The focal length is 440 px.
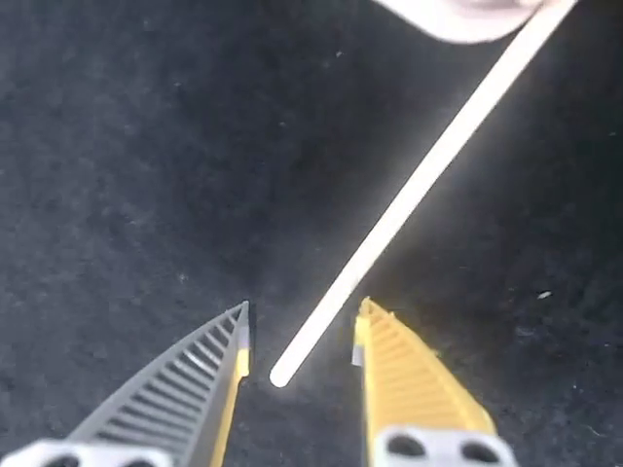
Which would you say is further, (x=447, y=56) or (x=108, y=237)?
(x=108, y=237)

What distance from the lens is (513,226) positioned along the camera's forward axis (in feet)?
0.406

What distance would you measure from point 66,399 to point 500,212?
175mm

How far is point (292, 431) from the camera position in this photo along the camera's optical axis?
162 millimetres

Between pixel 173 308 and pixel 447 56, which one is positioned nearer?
pixel 447 56

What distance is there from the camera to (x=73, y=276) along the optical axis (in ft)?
0.517

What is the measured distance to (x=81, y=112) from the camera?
0.136 metres

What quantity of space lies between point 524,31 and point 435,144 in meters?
0.033

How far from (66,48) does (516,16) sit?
4.83 inches

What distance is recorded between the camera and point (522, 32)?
0.108 meters

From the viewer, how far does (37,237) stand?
0.155 meters

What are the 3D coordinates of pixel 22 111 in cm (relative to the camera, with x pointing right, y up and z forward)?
(-8.7, 3.7, 14.0)

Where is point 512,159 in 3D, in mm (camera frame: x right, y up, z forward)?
(56, 18, 118)

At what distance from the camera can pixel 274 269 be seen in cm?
14.2

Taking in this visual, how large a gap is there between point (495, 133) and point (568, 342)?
68mm

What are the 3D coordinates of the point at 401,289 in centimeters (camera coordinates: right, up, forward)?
(3.1, -1.9, 13.6)

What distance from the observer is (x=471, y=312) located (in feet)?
0.441

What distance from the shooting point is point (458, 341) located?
5.44 inches

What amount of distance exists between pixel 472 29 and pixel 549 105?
2.7 cm

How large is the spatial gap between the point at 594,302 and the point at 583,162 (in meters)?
0.041
